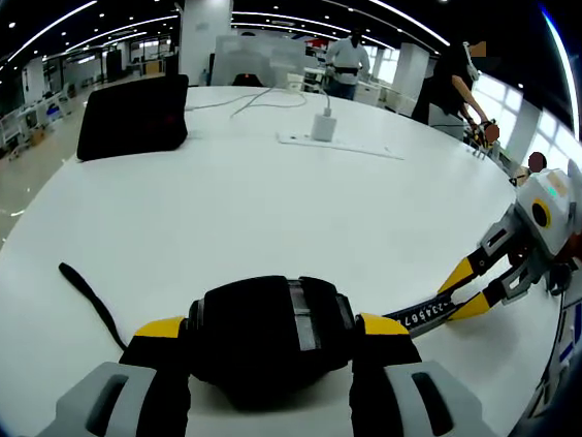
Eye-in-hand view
Tell me the distance from the viewpoint to the black round tape measure case located at (x=266, y=338). In centimeters, please. Roughly is fine.
Answer: ~7 cm.
I'd like the distance from the camera to the spot at (x=358, y=257). In centimeters, please. Roughly is fine.
Answer: ~22 cm.
If you measured straight from the black round tape measure case located at (x=266, y=338) to the spot at (x=207, y=57) with a ruler, what would you get? In centimeters, please. Roughly is fine.
Answer: ~502 cm.
how much behind the spot at (x=257, y=160) is the spot at (x=207, y=57)
In centimeters, please. Roughly is fine.
Answer: ~305 cm.
Say which is more distant from the camera: the spot at (x=303, y=53) or the spot at (x=301, y=113).
Answer: The spot at (x=303, y=53).
Which is closer to the camera if you compare the spot at (x=359, y=229) and the spot at (x=427, y=122)?
Answer: The spot at (x=359, y=229).
Estimate how far the spot at (x=427, y=122) lies from the spot at (x=303, y=53) in the physical scene. In centimeters, please. Roughly is fine.
Answer: ~90 cm.
Roughly how far is the spot at (x=301, y=113) from the spot at (x=358, y=257) in the actual scene? In centimeters, please. Roughly is fine.
Answer: ~49 cm.
